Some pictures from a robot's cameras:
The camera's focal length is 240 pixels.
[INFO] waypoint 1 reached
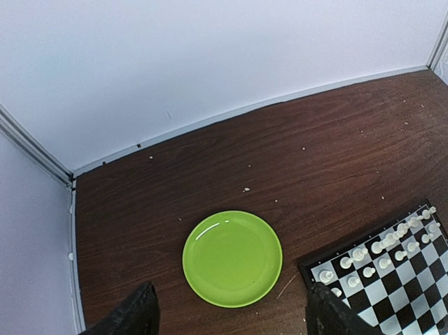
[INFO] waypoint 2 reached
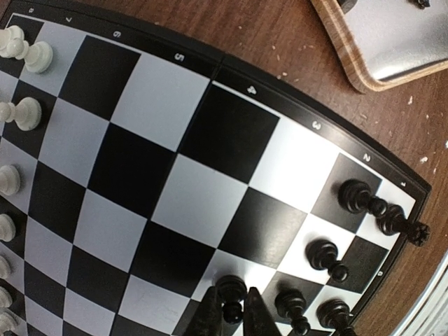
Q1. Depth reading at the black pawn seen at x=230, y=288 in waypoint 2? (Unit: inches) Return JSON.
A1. {"result_in": 3.8}

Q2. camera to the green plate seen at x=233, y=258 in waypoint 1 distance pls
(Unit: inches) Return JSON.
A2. {"result_in": 13.7}

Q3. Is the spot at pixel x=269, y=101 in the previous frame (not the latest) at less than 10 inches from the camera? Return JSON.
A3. {"result": false}

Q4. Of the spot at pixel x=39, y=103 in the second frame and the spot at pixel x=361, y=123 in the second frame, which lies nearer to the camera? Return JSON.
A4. {"result": "spot at pixel x=39, y=103 in the second frame"}

